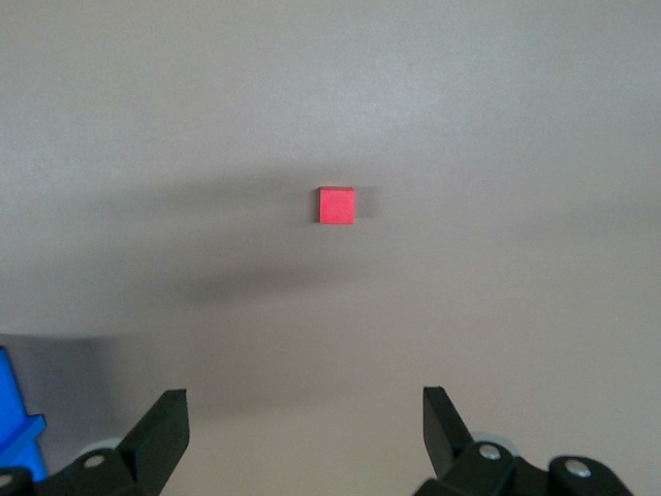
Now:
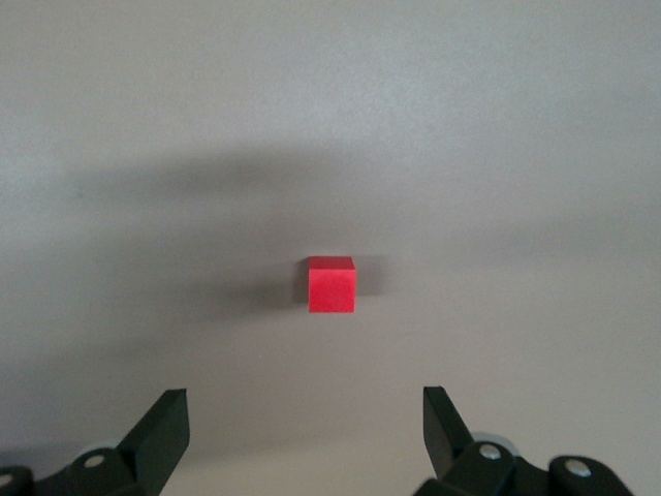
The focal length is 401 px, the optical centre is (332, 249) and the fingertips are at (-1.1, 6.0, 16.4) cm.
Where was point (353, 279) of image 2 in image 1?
[353, 200]
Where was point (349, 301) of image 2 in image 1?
[350, 215]
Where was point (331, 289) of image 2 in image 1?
[336, 207]
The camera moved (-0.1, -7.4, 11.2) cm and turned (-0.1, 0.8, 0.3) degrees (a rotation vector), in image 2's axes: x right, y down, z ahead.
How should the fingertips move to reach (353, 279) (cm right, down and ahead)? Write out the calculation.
Match in image 1: (353, 200)
Lens distortion: small
Without the rotation = (353, 200) rotated by (0.1, -0.8, -0.3) degrees = (347, 199)
Shift in y = 199 - 279 = -80 px
Pixels from centre = 199 - 249 = -50 px
Depth = (focal length · move down - pixels from centre · move ahead) / shift = (401 · (-7.4) - (-50) · 11.2) / (-80) = (-2967.4 - (-560)) / (-80) = -2407.4 / (-80) = 30.1 cm
Right of the camera = (x - centre x) · depth / focal length = (353 - 332) · 30.1 / 401 = 1.6 cm
Down from the camera = (y - centre y) · depth / focal length = (279 - 249) · 30.1 / 401 = 2.3 cm
Offset = (right, down, depth) - fingertips = (1.6, 2.3, 30.1) - (-1.1, 6.0, 16.4) = (2.7, -3.7, 13.7) cm
Between the fingers? no
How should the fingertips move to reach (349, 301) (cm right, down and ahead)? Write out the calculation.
Match in image 1: (350, 215)
Lens distortion: small
Without the rotation = (350, 215) rotated by (0.1, -0.8, -0.3) degrees = (344, 214)
Shift in y = 214 - 301 = -87 px
Pixels from centre = 214 - 249 = -35 px
Depth = (focal length · move down - pixels from centre · move ahead) / shift = (401 · (-7.4) - (-35) · 11.2) / (-87) = (-2967.4 - (-392)) / (-87) = -2575.4 / (-87) = 29.6 cm
Right of the camera = (x - centre x) · depth / focal length = (349 - 332) · 29.6 / 401 = 1.3 cm
Down from the camera = (y - centre y) · depth / focal length = (301 - 249) · 29.6 / 401 = 3.8 cm
Offset = (right, down, depth) - fingertips = (1.3, 3.8, 29.6) - (-1.1, 6.0, 16.4) = (2.4, -2.2, 13.2) cm
Between the fingers? no
